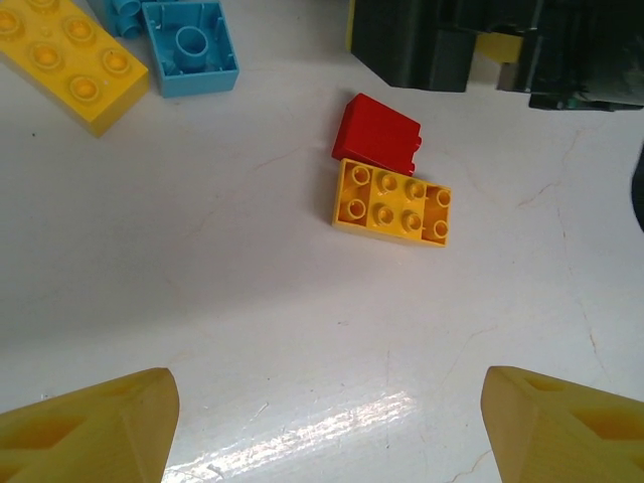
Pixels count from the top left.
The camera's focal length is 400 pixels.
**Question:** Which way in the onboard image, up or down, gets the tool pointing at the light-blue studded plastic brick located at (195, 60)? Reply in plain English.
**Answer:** Nudge it up.

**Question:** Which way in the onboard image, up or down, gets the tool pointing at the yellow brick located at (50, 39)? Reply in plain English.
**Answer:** Nudge it up.

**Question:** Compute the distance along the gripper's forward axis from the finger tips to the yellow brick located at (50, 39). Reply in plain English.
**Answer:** 9.1 cm along the approach axis.

